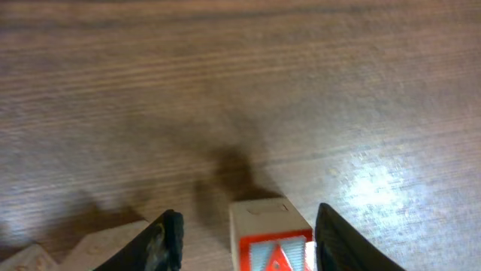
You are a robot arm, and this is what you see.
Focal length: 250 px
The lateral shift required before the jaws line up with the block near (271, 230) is 0.013 m right.
